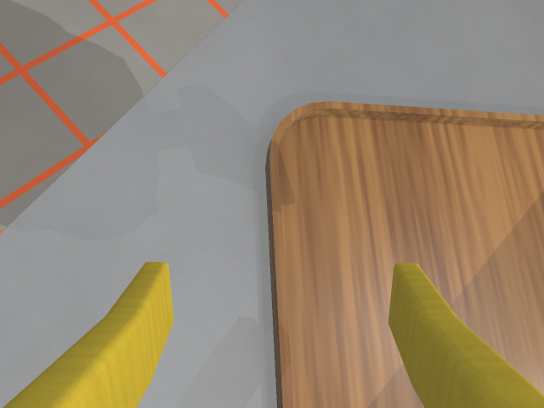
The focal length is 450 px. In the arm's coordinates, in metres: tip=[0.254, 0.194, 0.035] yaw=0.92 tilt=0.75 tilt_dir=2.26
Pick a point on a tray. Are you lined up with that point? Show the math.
Tray: at (386, 213)
Going straight down, the gripper lands at: (252, 317)
Error right in the image: about 0.059 m
Error up in the image: about 0.046 m
Image right, in the arm's axes = (cos(yaw), sin(yaw)) = (cos(0.92), sin(0.92)) = (0.606, 0.796)
Image up, in the arm's axes = (-sin(yaw), cos(yaw)) = (-0.796, 0.606)
Move = error right * image right + error up * image up = 0.059 * (0.606, 0.796) + 0.046 * (-0.796, 0.606) = (-0.001, 0.075) m
New position = tip + move = (0.254, 0.194) + (-0.001, 0.075) = (0.253, 0.269) m
Distance to move = sqrt((-0.001)^2 + 0.075^2) = 0.075 m
Lined up (within 0.02 m)? 0.075 >= 0.02, so no
